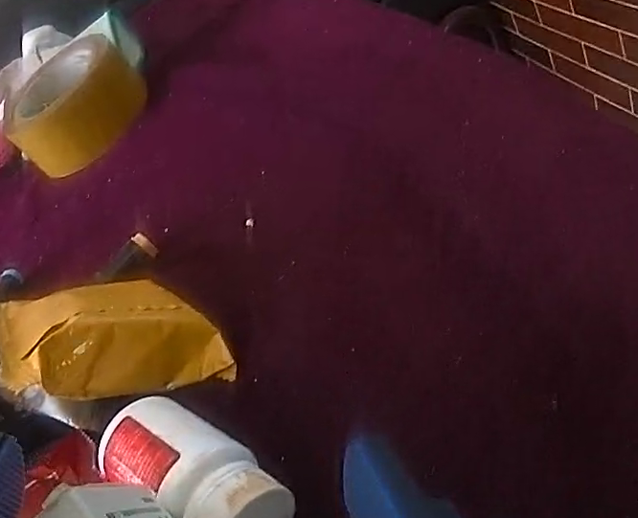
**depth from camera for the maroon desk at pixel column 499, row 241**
roughly 0.18 meters

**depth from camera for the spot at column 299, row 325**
roughly 0.19 meters

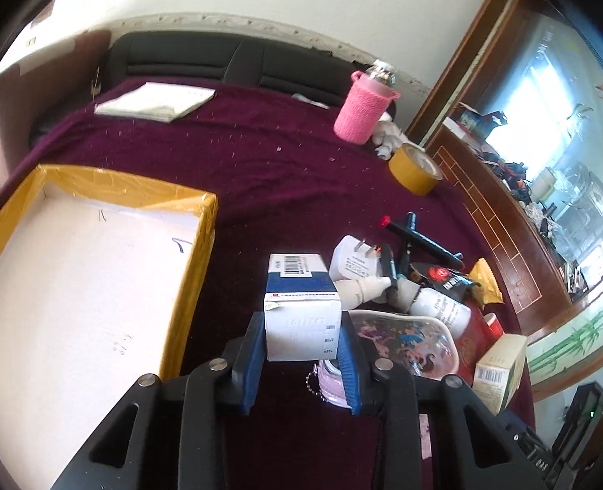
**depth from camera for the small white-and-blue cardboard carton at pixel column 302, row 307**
roughly 0.10 meters

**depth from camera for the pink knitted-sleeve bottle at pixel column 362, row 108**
roughly 0.39 meters

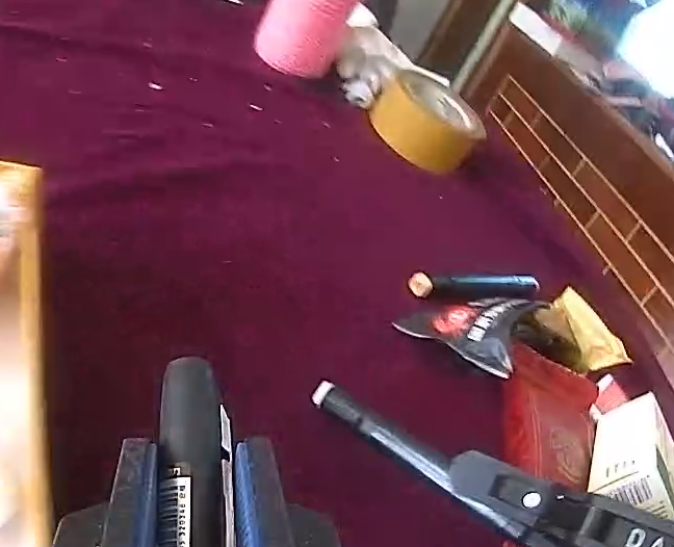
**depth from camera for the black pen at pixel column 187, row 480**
roughly 0.10 meters

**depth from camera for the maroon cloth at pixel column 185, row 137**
roughly 0.42 meters

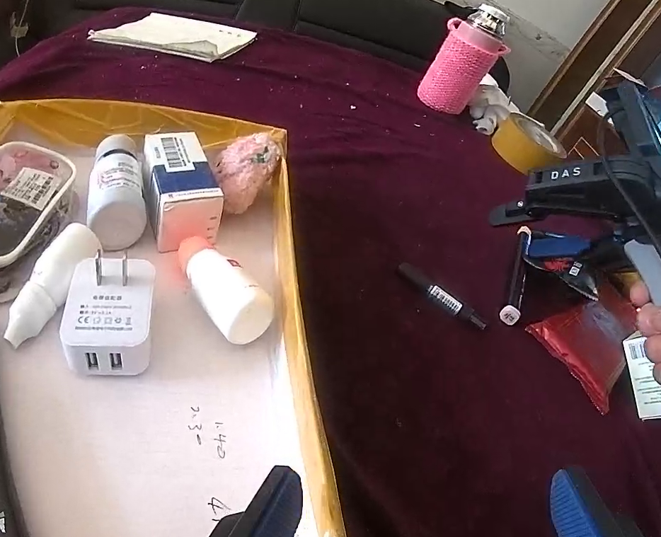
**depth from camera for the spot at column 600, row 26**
roughly 1.31 meters

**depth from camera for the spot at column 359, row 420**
roughly 0.19 meters

